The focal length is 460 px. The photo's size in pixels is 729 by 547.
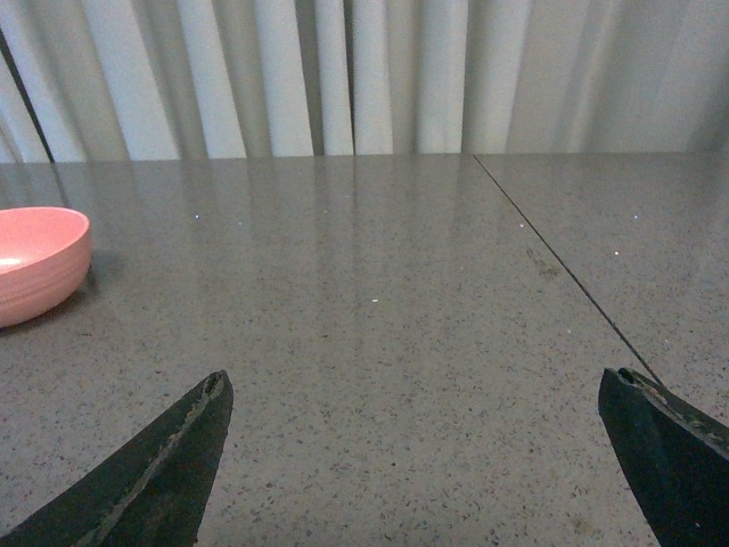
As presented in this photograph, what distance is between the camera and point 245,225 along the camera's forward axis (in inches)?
19.00

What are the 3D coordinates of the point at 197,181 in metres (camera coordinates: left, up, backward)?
(0.226, 0.131, -0.610)

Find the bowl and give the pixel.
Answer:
(34, 275)

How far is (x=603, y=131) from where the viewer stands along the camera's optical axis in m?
0.731

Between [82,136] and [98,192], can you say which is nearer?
[98,192]

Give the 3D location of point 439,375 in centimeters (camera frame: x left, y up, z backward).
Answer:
(-4.5, -5.9, -27.6)

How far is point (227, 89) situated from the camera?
0.656 meters

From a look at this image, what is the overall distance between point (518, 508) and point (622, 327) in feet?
0.577

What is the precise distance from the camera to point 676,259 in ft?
1.334

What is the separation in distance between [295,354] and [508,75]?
0.577 m

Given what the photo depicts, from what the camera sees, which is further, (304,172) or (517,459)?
(304,172)

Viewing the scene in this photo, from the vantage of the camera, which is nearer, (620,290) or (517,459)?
(517,459)

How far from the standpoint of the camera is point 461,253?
41.7 cm

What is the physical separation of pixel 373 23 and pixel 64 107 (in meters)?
0.477

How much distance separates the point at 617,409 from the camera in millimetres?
92

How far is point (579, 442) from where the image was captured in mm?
232

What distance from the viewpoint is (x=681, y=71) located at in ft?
2.213

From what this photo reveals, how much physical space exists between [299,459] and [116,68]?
650 mm
